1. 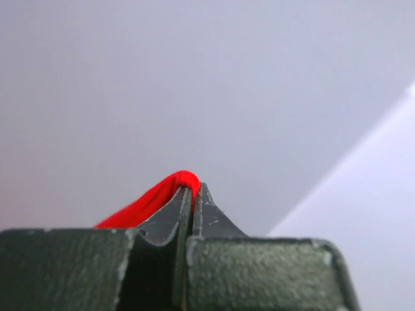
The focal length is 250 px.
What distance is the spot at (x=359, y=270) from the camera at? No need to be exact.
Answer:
~76 cm
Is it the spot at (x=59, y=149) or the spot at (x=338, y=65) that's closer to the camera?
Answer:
the spot at (x=59, y=149)
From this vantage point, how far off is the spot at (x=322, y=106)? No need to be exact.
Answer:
~66 cm
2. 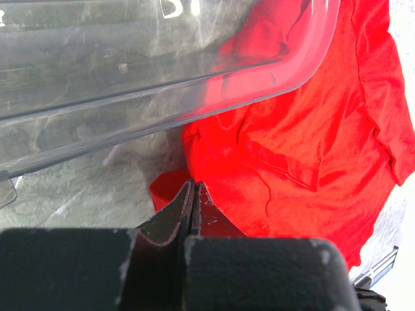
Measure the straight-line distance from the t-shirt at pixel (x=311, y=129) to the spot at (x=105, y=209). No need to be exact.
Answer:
~24 cm
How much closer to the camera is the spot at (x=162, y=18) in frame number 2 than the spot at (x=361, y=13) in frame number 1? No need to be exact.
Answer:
35 cm
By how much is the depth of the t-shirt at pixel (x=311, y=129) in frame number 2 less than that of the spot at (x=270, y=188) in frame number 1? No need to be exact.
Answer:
48 cm
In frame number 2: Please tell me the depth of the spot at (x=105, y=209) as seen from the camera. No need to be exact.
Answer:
~19 cm
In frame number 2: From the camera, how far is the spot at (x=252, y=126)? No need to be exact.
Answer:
~24 cm
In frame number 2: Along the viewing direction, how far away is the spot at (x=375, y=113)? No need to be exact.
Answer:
~38 cm
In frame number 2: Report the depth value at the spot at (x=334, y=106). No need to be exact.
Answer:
~32 cm
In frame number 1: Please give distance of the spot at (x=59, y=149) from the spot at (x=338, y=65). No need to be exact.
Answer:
~62 cm
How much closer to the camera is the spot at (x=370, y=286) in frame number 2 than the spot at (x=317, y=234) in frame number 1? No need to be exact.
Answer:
18 cm
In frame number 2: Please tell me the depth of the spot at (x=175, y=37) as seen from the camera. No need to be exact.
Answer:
~18 cm
